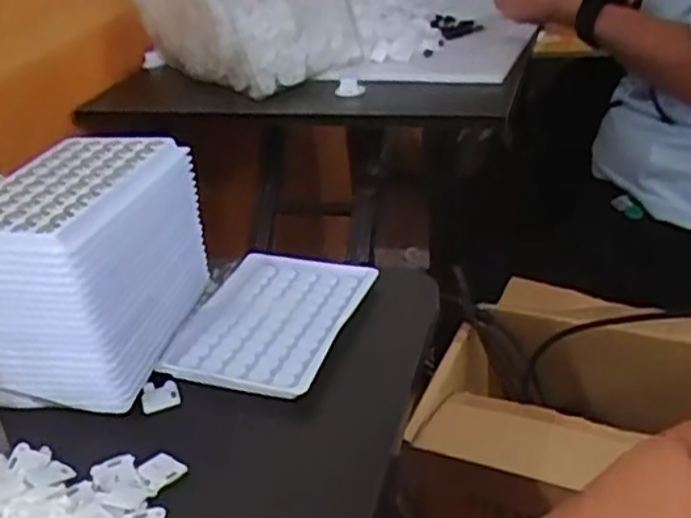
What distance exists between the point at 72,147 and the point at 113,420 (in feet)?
0.569

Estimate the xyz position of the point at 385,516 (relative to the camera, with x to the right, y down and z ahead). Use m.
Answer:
(0.034, 0.219, 0.654)

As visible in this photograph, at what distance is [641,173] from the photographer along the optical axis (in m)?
0.892

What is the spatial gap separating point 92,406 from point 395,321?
206 millimetres

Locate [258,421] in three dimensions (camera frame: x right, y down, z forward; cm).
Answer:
(-4.8, 9.0, 42.5)

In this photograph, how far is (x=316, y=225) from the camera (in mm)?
1012

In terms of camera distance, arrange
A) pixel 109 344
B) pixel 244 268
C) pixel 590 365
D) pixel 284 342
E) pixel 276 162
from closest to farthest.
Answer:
1. pixel 109 344
2. pixel 284 342
3. pixel 244 268
4. pixel 590 365
5. pixel 276 162

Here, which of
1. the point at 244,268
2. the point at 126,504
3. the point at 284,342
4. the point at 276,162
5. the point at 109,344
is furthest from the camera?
the point at 276,162

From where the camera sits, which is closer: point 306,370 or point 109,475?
point 109,475

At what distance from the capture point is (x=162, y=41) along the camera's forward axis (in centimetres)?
92.1

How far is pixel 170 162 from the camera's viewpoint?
0.464 metres

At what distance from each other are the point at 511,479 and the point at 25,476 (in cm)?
35.8

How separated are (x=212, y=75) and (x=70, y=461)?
56.0cm

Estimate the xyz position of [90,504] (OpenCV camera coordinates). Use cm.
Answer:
(-12.1, 11.7, 36.3)

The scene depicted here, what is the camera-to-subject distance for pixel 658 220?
872 millimetres

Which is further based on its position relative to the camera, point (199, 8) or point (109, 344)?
point (199, 8)

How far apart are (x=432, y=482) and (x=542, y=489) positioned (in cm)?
8.8

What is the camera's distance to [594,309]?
811mm

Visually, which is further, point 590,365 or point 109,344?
point 590,365

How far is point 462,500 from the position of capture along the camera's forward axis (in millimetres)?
620

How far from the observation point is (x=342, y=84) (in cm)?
84.2

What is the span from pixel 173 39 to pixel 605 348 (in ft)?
1.906

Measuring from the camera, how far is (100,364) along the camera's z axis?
41.0 centimetres
